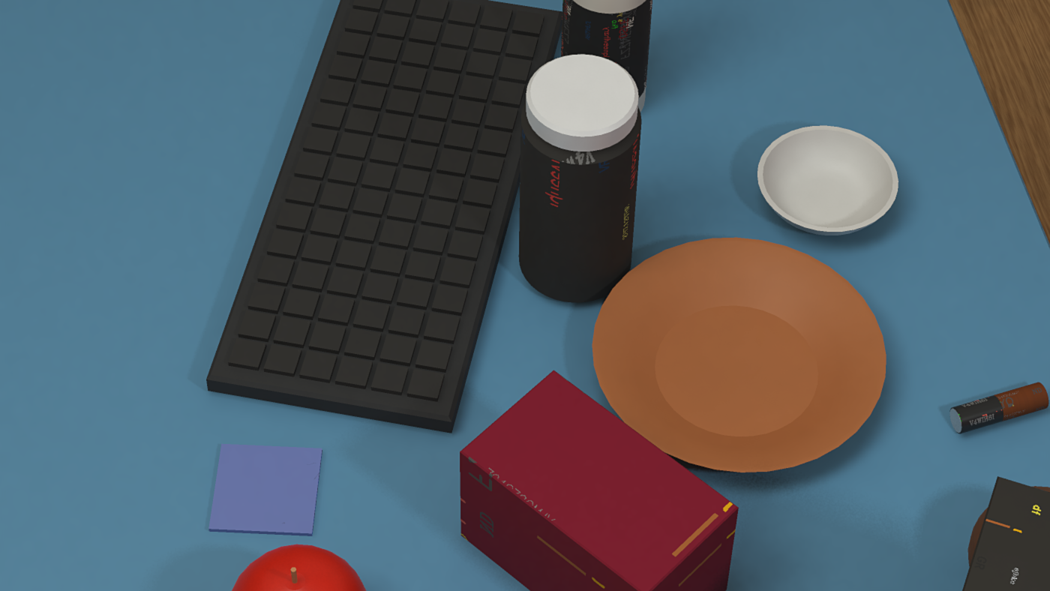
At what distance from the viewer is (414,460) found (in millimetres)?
1253

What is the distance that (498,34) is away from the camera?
1.418 meters

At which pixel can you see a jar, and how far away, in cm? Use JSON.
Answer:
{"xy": [578, 177], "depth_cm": 123.0}

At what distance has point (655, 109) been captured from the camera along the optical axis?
1.406 m

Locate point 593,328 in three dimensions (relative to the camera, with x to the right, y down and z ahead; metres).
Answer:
(0.037, 0.018, 1.307)

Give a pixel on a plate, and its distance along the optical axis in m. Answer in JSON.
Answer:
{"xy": [739, 355], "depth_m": 1.292}

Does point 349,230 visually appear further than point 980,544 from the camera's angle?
Yes

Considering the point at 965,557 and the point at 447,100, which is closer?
the point at 965,557

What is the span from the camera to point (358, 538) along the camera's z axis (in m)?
1.224

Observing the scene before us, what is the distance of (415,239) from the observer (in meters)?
1.326

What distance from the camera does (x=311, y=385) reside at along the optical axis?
126.4cm

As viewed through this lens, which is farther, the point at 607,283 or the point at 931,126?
the point at 931,126

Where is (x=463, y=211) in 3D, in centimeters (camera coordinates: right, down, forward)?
(-3.3, -4.5, 133.4)

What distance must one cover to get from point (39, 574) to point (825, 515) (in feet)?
1.287

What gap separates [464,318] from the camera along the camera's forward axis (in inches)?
50.89

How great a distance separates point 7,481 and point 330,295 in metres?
0.194

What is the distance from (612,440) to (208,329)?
0.253 meters

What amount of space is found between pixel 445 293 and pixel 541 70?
0.139m

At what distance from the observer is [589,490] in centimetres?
115.3
